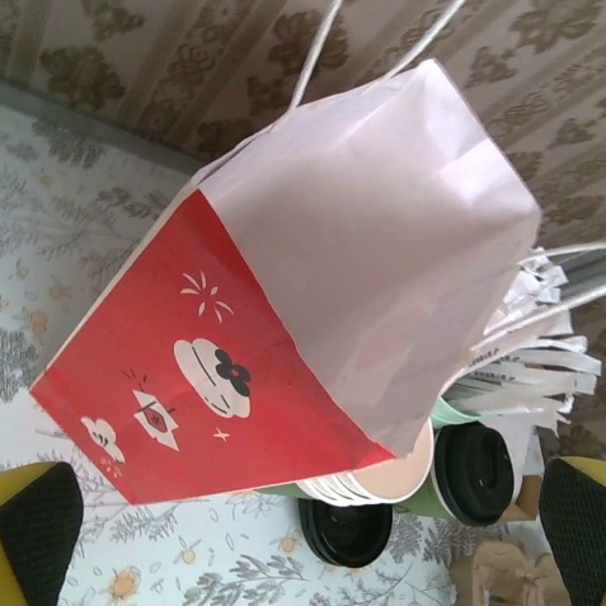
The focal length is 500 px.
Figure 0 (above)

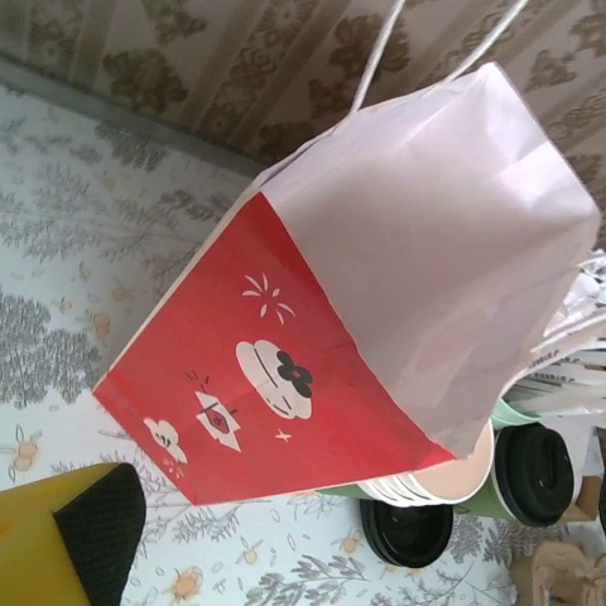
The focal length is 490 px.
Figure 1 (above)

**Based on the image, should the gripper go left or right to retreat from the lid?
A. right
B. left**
B. left

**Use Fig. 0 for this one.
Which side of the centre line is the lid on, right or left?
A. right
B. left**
A. right

